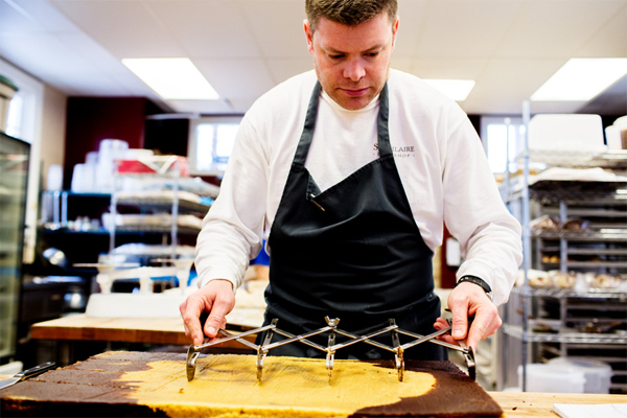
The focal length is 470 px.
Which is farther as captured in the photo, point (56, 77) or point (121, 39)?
point (56, 77)

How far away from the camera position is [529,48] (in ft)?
13.5

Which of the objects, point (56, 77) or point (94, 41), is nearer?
point (94, 41)

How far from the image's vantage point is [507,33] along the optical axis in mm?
3861

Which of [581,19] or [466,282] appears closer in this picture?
[466,282]

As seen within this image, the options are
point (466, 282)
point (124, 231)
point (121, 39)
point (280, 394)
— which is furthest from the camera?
point (124, 231)

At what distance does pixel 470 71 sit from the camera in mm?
4648

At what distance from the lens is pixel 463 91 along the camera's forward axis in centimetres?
520

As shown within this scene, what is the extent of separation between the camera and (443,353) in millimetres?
1293

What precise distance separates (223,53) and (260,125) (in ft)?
10.7

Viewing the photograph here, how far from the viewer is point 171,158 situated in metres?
4.17

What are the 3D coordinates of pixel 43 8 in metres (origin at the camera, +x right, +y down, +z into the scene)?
(-2.13, -1.58, 3.74)

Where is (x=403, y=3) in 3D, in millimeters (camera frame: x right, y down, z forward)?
(653, -1484, 3424)

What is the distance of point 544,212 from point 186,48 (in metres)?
3.46

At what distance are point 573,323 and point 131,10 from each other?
4.26m

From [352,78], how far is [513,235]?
1.83 feet

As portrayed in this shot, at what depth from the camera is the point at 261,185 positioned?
141cm

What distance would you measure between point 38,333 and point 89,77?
4030 mm

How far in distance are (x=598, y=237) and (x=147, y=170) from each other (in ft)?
12.1

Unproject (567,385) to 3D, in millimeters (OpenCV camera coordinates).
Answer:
(1599, 1107, 2977)

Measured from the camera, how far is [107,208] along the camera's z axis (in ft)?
18.9

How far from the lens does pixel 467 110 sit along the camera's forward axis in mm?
5848

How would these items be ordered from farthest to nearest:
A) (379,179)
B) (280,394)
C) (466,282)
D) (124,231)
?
(124,231)
(379,179)
(466,282)
(280,394)
